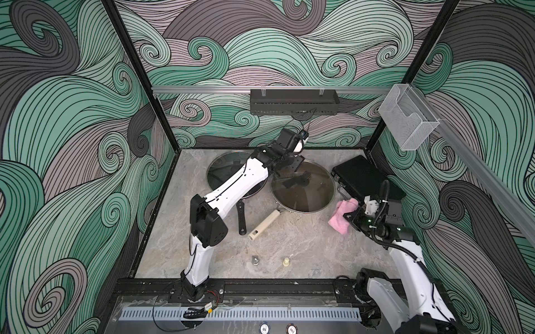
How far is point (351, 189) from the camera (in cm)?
99.2
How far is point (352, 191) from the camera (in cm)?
99.1
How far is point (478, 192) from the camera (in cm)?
64.4
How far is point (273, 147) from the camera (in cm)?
62.8
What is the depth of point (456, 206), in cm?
71.7
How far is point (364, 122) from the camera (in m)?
1.15
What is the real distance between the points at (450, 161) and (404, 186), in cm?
26.7
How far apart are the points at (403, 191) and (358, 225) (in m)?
0.44
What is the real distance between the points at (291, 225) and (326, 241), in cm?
16.2
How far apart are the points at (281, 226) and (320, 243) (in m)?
0.18
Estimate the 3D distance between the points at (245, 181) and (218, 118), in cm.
69.4
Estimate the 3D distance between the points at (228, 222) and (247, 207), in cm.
11.2
